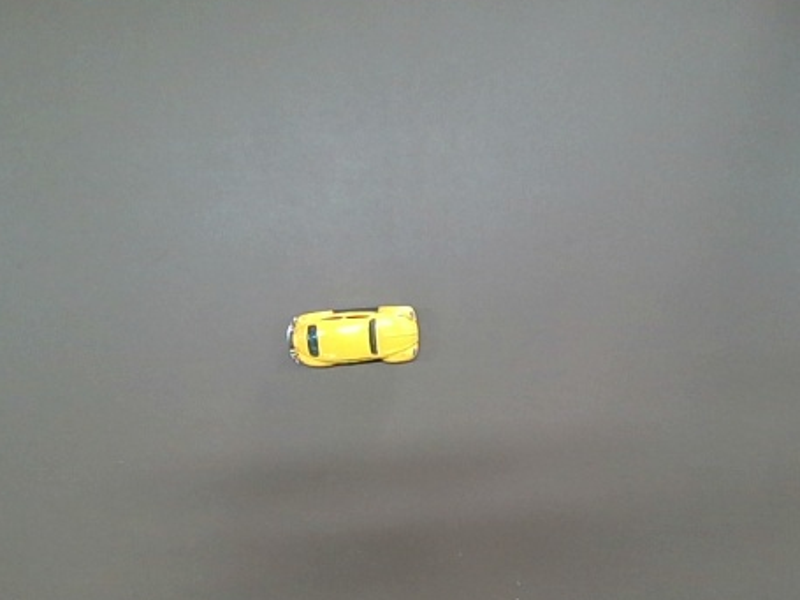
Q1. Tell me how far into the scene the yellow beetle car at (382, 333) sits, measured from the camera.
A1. approximately 56.8 centimeters

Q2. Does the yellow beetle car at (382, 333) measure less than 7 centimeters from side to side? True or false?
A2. true

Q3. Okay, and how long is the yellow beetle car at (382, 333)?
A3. approximately 11.0 centimeters

